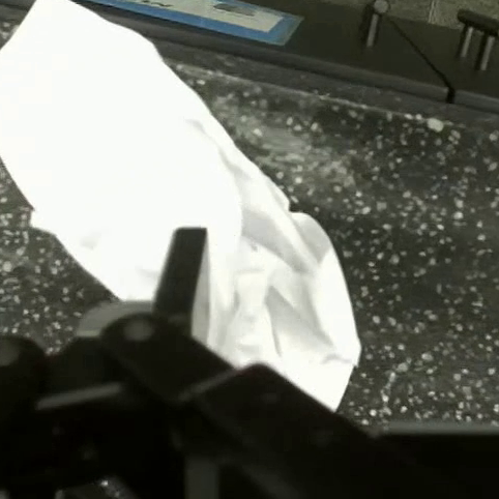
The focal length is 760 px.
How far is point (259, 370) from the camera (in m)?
0.10
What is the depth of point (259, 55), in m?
0.40
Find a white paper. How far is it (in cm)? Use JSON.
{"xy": [130, 169], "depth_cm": 20.4}
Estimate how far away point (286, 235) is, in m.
0.21
